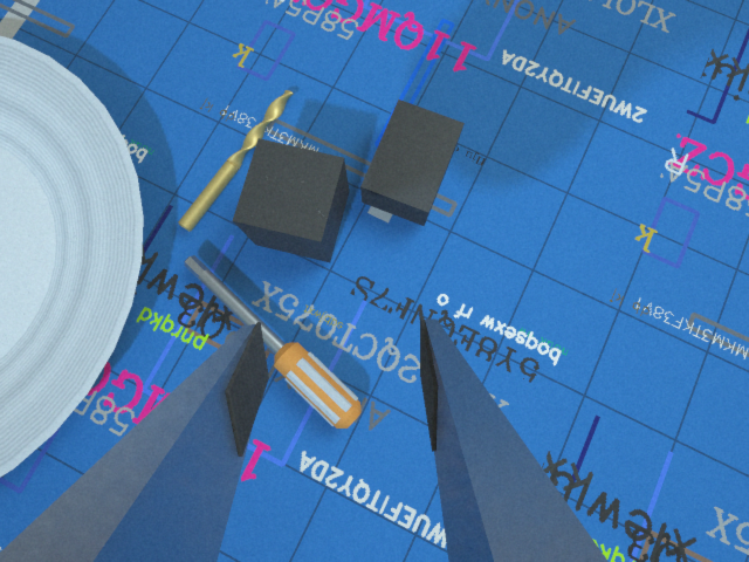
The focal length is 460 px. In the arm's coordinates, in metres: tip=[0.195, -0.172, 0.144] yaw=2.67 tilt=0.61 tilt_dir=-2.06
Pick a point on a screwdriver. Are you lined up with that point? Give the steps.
Screwdriver: pixel (290, 358)
Spot straight below the gripper: (357, 357)
Offset right in the image ≈ -0.028 m
Offset up in the image ≈ -0.001 m
Image right, in the arm's axes = (cos(yaw), sin(yaw)) = (cos(2.67), sin(2.67)) = (-0.891, 0.454)
Image up, in the arm's axes = (-sin(yaw), cos(yaw)) = (-0.454, -0.891)
Move = offset right × image right + offset up × image up = -0.028 × (-0.891, 0.454) + (-0.001) × (-0.454, -0.891) = (0.025, -0.012) m
New position = tip + move = (0.195, -0.172) + (0.025, -0.012) = (0.220, -0.184) m
Length of the move = √(0.025² + (-0.012)²) = 0.028 m
Lined up (within 0.02 m)? 0.028 ≥ 0.02, so no
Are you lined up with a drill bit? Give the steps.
Drill bit: pixel (231, 166)
Spot straight below the gripper: (357, 357)
Offset right in the image ≈ -0.058 m
Offset up in the image ≈ 0.091 m
Image right, in the arm's axes = (cos(yaw), sin(yaw)) = (cos(2.67), sin(2.67)) = (-0.891, 0.454)
Image up, in the arm's axes = (-sin(yaw), cos(yaw)) = (-0.454, -0.891)
Move = offset right × image right + offset up × image up = -0.058 × (-0.891, 0.454) + 0.091 × (-0.454, -0.891) = (0.010, -0.107) m
New position = tip + move = (0.195, -0.172) + (0.010, -0.107) = (0.205, -0.279) m
Length of the move = √(0.010² + (-0.107)²) = 0.107 m
Lined up (within 0.02 m)? 0.107 ≥ 0.02, so no
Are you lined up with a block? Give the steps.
Block: pixel (293, 199)
Spot straight below the gripper: (357, 357)
Offset right in the image ≈ -0.023 m
Offset up in the image ≈ 0.062 m
Image right, in the arm's axes = (cos(yaw), sin(yaw)) = (cos(2.67), sin(2.67)) = (-0.891, 0.454)
Image up, in the arm's axes = (-sin(yaw), cos(yaw)) = (-0.454, -0.891)
Move = offset right × image right + offset up × image up = -0.023 × (-0.891, 0.454) + 0.062 × (-0.454, -0.891) = (-0.008, -0.066) m
New position = tip + move = (0.195, -0.172) + (-0.008, -0.066) = (0.187, -0.238) m
Length of the move = √((-0.008)² + (-0.066)²) = 0.066 m
Lined up (within 0.02 m)? 0.066 ≥ 0.02, so no
